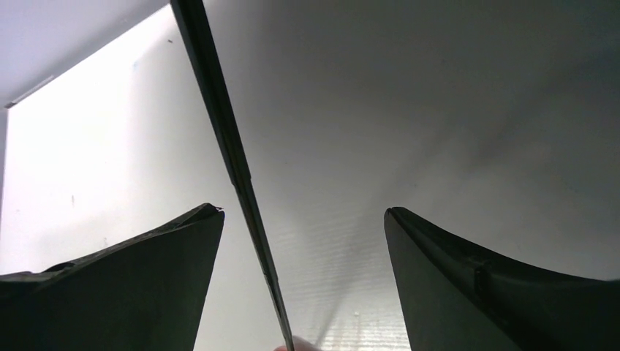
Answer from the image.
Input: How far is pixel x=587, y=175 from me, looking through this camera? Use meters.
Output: Looks like 0.243 m.
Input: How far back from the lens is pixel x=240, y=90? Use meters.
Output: Approximately 0.416 m.
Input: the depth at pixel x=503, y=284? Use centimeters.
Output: About 6.2 cm.
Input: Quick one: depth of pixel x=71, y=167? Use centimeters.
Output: 57.4 cm.
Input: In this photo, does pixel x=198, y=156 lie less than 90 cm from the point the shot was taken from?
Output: yes
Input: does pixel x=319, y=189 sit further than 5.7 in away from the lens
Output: yes
